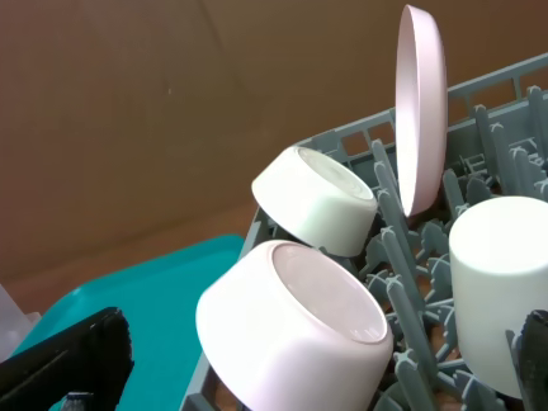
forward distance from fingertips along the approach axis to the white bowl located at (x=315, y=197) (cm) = 22
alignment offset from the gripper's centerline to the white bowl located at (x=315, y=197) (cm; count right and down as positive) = (-1, 7)
